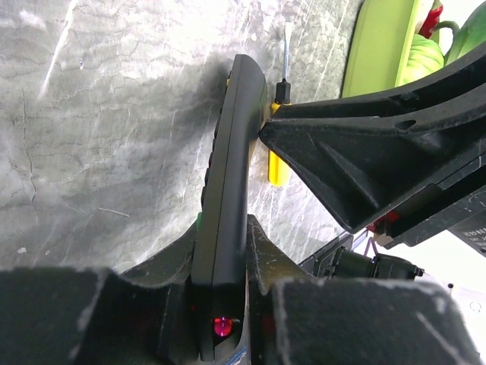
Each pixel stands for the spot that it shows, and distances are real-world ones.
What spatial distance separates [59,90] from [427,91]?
0.181 metres

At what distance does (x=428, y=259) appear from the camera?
72.9cm

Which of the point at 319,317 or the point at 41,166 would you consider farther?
the point at 41,166

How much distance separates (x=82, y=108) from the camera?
0.142 metres

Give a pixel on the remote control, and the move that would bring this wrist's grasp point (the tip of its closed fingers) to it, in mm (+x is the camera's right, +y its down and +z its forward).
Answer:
(232, 152), offset (2, -30, -35)

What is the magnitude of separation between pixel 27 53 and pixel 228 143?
0.090 metres

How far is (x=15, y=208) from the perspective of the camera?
12.8cm

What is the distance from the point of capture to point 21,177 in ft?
0.420

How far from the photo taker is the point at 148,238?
0.194 m

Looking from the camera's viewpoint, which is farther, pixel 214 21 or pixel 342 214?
pixel 214 21

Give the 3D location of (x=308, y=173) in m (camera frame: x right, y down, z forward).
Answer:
(0.039, -0.006, 0.175)

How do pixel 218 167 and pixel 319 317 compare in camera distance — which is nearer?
pixel 319 317

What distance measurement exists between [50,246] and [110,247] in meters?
0.033

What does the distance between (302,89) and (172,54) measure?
18.1 cm

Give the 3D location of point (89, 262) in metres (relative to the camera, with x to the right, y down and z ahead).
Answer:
(-0.084, 0.043, 0.163)

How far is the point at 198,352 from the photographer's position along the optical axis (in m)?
0.085

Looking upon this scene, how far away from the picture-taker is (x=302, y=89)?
324 millimetres

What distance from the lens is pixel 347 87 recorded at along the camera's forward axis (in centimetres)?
40.7
